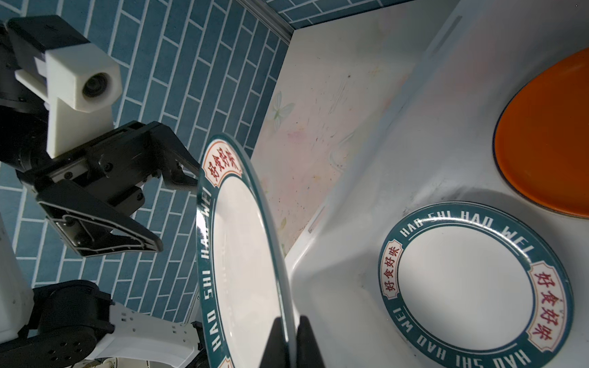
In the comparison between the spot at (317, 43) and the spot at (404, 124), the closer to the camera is the spot at (404, 124).
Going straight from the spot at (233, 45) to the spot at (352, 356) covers 703 mm.
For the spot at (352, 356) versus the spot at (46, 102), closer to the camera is the spot at (46, 102).
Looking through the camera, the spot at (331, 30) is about 561 mm away.
